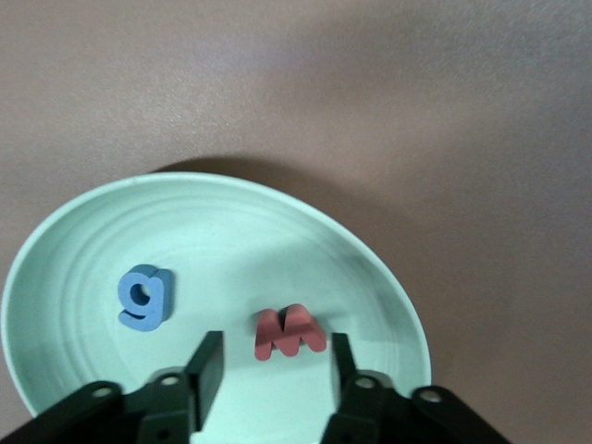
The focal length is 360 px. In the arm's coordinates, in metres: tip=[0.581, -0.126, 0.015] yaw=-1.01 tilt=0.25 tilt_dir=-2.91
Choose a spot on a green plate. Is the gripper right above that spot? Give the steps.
Green plate: at (83, 240)
Spot straight below the gripper: (278, 350)
Gap right in the image: about -0.089 m
Gap up in the image: about 0.054 m
Image right, in the arm's axes = (cos(yaw), sin(yaw)) = (cos(-1.01), sin(-1.01)) = (0.532, -0.847)
Image up, in the arm's axes = (-sin(yaw), cos(yaw)) = (0.847, 0.532)
Move = gap right * image right + gap up * image up = -0.089 * (0.532, -0.847) + 0.054 * (0.847, 0.532) = (-0.002, 0.104) m
Target = tip + move = (0.581, -0.126) + (-0.002, 0.104) = (0.579, -0.022) m
Distance to move = sqrt((-0.002)^2 + 0.104^2) = 0.104 m
Lined up (within 0.02 m)? 0.104 >= 0.02, so no
